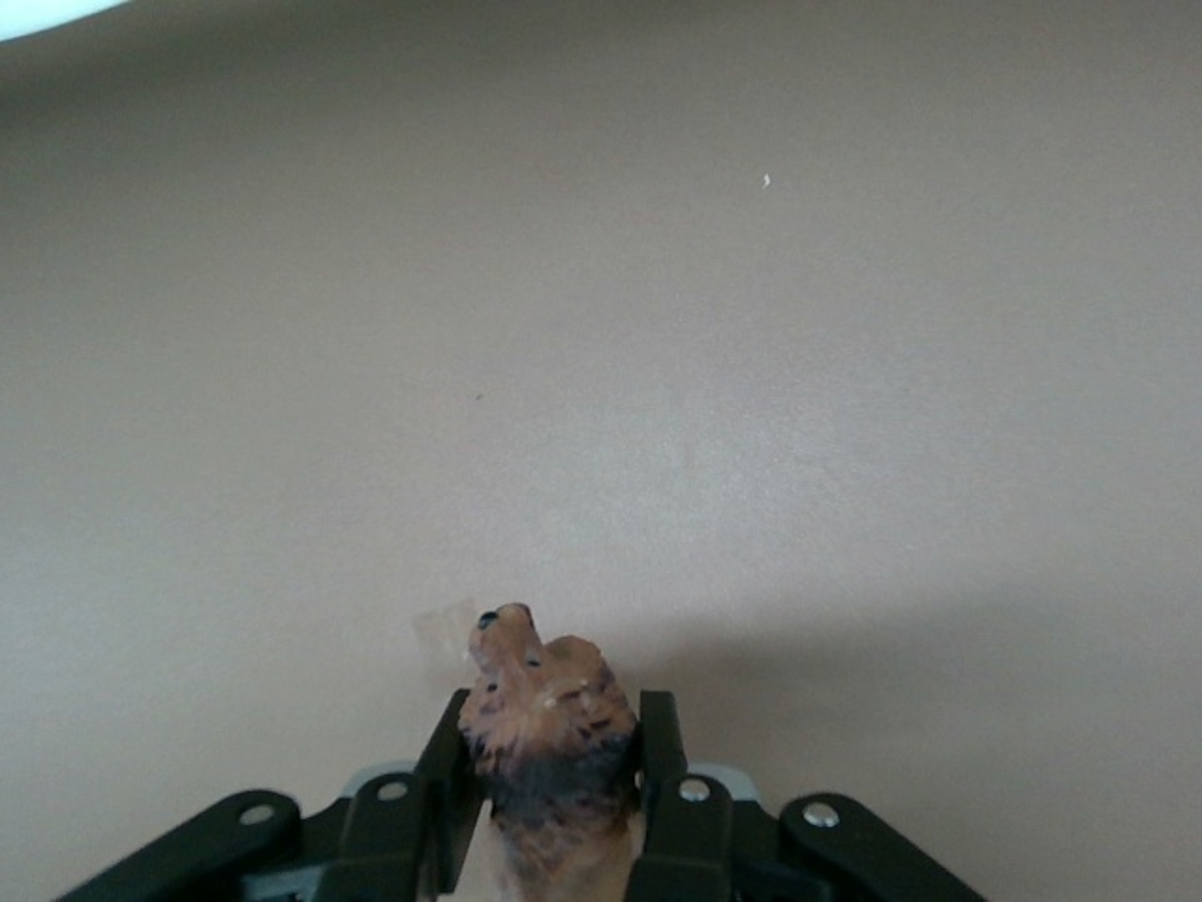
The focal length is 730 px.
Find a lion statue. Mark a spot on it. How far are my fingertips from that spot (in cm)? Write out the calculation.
Where the fingertips would meet: pixel (561, 734), depth ~ 16.4 cm
Lion statue: pixel (547, 722), depth ~ 12.0 cm
Ahead = object depth - fingertip depth = 12.0 - 16.4 = -4.4 cm
Right of the fingertips ~ 0.1 cm
Down from the fingertips ~ -1.9 cm
Straight-line distance = sqrt(ahead**2 + right**2 + down**2) = sqrt((-4.4)**2 + 0.1**2 + (-1.9)**2) = 4.8 cm
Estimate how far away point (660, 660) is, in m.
0.235
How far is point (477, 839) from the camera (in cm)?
23.2
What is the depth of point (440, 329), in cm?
26.2
